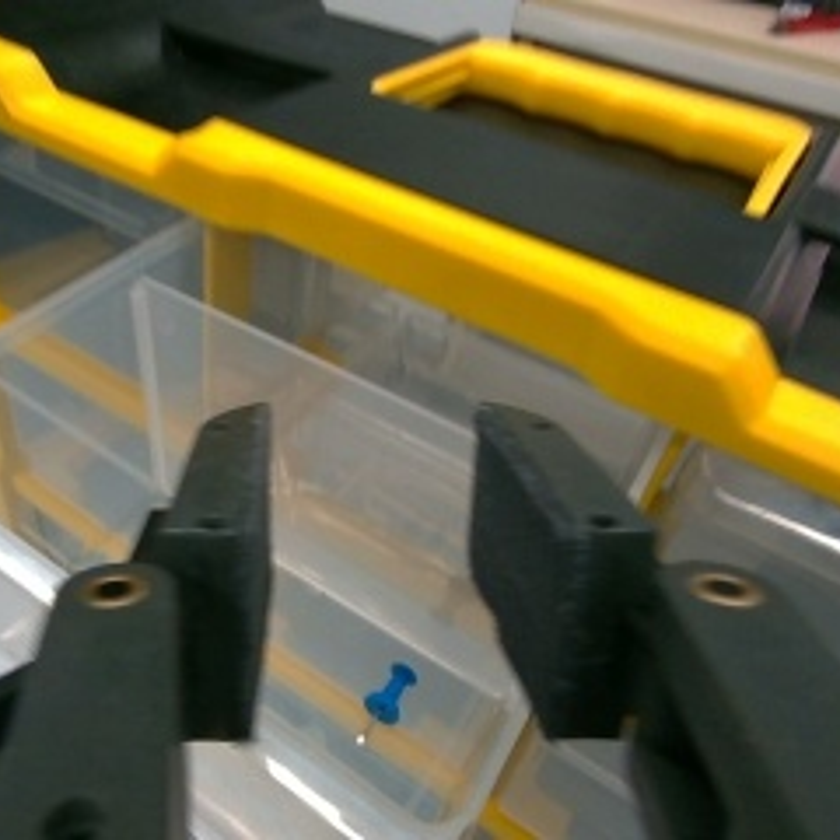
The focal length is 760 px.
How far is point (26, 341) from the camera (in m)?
0.156
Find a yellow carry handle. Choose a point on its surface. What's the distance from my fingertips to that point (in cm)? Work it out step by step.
Where the fingertips would meet: at (369, 464), depth ≈ 11.2 cm
Yellow carry handle: at (603, 99), depth ≈ 23.7 cm
Forward = object depth - fingertip depth = 23.7 - 11.2 = 12.5 cm
Right of the fingertips ≈ 8.3 cm
Down from the fingertips ≈ -10.7 cm
Total distance = sqrt(forward^2 + right^2 + down^2) = sqrt(12.5^2 + 8.3^2 + (-10.7)^2) = 18.4 cm
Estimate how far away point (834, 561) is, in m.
0.129
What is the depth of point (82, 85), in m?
0.215
